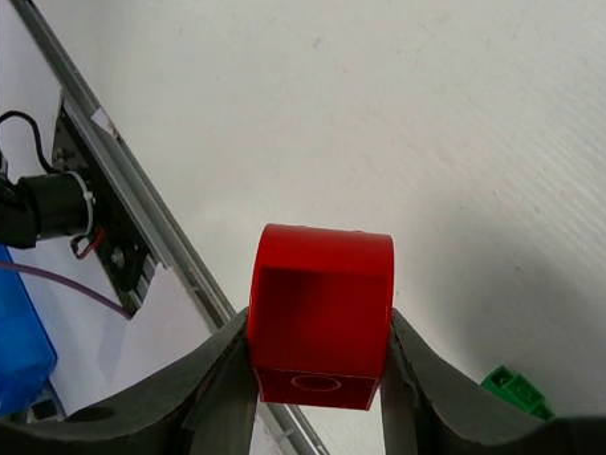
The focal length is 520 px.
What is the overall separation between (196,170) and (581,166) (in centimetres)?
28.4

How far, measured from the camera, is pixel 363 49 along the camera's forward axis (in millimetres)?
270

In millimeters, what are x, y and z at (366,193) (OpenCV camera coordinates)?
(35, -19, 284)

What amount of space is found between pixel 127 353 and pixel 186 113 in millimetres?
297

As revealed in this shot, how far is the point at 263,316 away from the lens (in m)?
0.12

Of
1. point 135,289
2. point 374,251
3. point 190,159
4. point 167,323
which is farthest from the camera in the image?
point 135,289

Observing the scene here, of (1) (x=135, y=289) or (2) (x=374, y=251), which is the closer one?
(2) (x=374, y=251)

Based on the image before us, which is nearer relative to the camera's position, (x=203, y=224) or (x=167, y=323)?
(x=203, y=224)

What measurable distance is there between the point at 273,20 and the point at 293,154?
3.11 inches

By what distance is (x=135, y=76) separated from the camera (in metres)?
0.46

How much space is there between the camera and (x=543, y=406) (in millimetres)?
220

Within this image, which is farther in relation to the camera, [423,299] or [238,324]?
[423,299]

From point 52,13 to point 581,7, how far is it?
0.54 m

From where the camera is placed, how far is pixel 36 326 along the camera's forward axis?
2.642 ft

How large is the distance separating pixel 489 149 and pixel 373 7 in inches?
3.74

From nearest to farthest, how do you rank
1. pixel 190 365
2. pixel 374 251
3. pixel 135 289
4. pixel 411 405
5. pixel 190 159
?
pixel 411 405, pixel 190 365, pixel 374 251, pixel 190 159, pixel 135 289

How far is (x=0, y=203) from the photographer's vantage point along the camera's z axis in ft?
1.51

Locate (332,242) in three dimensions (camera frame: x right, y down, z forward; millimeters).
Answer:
(7, 4, 125)

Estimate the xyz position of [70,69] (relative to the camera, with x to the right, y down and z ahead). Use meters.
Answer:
(-0.241, -0.164, 0.570)

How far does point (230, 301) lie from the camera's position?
406mm

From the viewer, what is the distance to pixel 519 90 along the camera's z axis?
21.2cm

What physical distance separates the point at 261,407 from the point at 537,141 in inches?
11.06

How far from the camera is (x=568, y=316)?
21.0cm
